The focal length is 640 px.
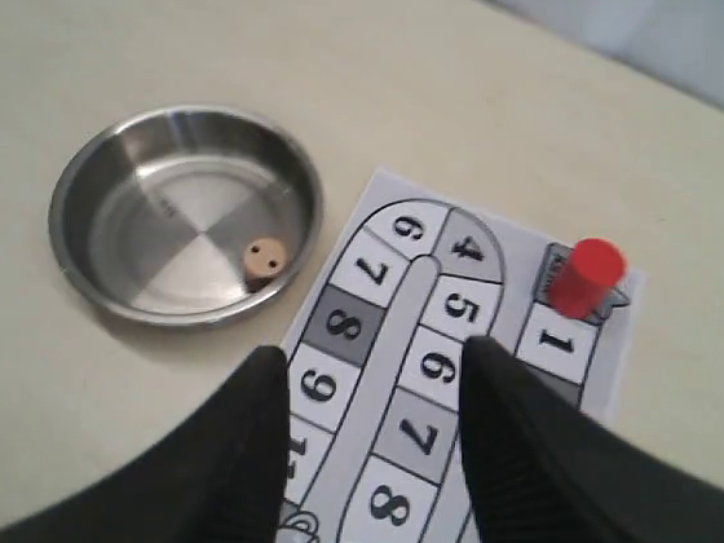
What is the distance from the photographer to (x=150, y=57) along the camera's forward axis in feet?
1.78

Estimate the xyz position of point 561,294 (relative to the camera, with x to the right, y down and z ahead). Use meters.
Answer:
(0.134, 0.015, 0.435)

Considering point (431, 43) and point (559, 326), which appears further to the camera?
point (431, 43)

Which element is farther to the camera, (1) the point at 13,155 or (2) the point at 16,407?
(1) the point at 13,155

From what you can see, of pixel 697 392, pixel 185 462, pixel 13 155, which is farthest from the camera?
pixel 13 155

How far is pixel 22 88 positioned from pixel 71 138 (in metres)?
0.07

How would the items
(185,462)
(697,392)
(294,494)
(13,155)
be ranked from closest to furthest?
1. (185,462)
2. (294,494)
3. (697,392)
4. (13,155)

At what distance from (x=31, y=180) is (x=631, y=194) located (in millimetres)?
459

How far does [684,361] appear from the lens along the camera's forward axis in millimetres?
437

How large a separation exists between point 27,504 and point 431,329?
0.867 ft

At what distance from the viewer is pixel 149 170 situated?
473mm

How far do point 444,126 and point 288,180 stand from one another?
0.15 meters

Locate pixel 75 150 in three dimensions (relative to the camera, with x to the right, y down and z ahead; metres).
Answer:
(-0.222, -0.094, 0.489)

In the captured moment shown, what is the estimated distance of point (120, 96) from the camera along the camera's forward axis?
0.52 metres

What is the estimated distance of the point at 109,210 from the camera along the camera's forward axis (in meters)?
0.45

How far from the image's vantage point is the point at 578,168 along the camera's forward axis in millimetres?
515

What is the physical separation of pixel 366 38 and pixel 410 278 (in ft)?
0.82

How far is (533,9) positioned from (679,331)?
327 mm

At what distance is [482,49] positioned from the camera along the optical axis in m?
0.58

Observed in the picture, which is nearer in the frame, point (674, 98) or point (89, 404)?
point (89, 404)

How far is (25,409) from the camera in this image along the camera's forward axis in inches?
15.55

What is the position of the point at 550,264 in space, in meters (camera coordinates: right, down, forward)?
(0.137, -0.005, 0.469)

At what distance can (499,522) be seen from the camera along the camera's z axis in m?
0.10
